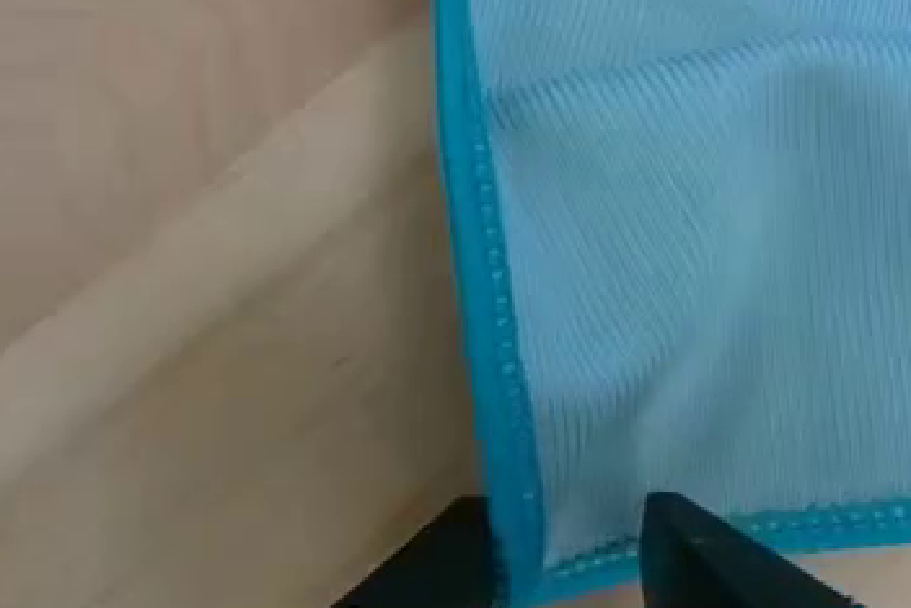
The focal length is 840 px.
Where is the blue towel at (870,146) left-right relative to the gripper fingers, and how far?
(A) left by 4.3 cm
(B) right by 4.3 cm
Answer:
(B)
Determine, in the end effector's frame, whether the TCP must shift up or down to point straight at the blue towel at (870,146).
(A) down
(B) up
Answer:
(B)
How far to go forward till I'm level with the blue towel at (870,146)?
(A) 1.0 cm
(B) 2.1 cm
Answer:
(B)
